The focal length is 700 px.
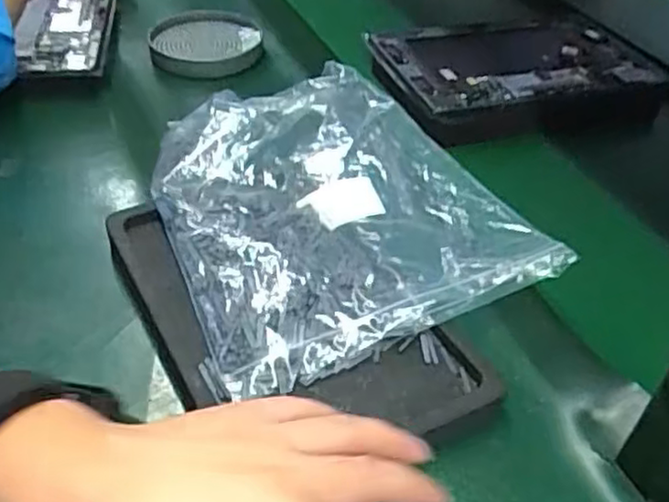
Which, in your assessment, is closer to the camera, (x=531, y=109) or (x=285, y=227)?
(x=285, y=227)

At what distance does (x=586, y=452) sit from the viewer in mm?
370

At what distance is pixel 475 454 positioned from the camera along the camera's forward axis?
373mm

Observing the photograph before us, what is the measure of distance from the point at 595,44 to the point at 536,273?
415 millimetres

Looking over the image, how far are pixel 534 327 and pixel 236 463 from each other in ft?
0.80

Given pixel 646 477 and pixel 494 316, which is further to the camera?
pixel 494 316

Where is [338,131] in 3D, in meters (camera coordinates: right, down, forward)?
(0.003, -0.093, 0.545)

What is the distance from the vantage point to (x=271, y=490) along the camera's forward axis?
0.25m

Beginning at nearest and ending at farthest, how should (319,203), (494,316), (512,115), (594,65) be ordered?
(494,316) → (319,203) → (512,115) → (594,65)

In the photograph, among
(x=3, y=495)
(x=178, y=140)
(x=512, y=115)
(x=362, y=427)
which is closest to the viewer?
(x=3, y=495)

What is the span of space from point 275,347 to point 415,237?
5.27 inches

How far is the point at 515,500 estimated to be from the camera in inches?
13.97

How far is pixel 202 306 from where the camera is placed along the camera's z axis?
418 mm

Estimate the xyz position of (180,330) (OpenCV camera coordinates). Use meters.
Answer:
(-0.089, 0.046, 0.401)

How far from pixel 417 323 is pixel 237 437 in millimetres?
177

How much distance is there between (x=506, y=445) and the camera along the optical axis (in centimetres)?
37.6

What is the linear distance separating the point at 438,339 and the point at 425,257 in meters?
0.06

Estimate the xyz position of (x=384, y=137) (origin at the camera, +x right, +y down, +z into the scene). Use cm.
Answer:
(4.0, -9.0, 55.7)

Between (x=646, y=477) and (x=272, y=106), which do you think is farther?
(x=272, y=106)

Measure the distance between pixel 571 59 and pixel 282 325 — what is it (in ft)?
1.59

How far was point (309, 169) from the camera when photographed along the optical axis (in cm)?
52.7

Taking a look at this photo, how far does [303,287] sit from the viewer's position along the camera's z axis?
42.0 centimetres

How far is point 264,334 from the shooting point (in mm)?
397
